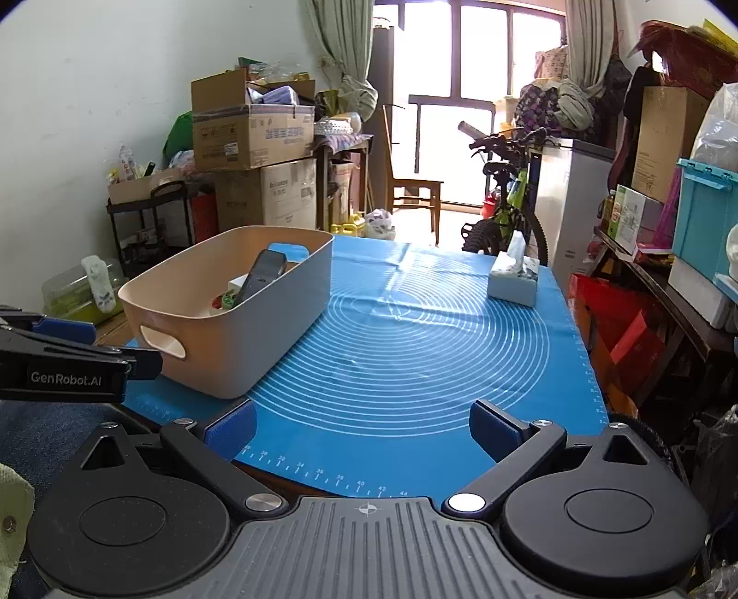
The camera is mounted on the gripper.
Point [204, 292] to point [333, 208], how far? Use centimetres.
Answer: 143.7 centimetres.
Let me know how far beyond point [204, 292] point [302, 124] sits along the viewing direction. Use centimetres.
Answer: 71.5 centimetres.
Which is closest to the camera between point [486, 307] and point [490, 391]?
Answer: Point [490, 391].
